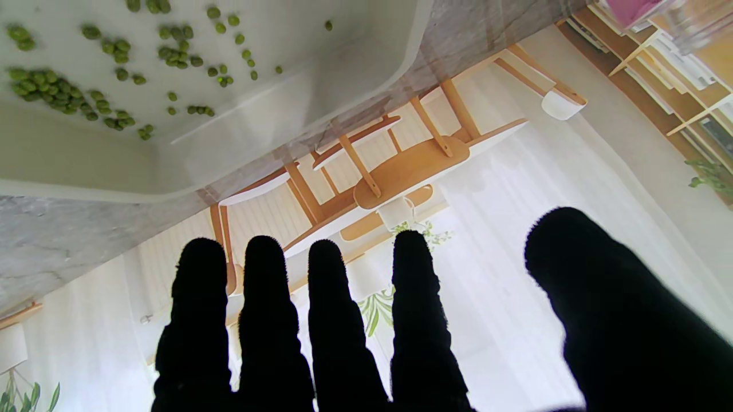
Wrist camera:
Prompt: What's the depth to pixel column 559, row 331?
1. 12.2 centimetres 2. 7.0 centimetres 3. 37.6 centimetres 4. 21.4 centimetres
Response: 3.

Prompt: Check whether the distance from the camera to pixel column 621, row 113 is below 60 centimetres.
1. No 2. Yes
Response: 2.

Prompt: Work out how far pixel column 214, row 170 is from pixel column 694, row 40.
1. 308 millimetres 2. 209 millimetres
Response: 1.

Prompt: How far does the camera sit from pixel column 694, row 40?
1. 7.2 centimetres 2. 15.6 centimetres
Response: 2.

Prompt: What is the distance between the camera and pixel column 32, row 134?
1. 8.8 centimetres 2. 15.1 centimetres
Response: 2.

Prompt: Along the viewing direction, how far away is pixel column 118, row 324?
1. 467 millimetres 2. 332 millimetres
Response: 1.

